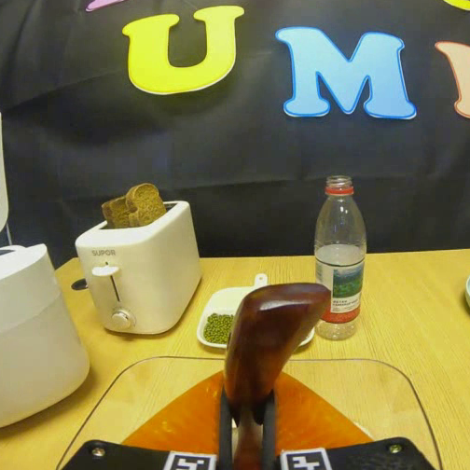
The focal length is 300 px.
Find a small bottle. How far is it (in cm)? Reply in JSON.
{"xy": [338, 252], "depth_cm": 32.2}
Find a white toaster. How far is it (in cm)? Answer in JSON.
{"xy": [140, 261], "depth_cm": 35.0}
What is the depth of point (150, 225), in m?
0.385
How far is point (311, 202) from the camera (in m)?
0.716
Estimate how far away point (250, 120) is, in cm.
66.7
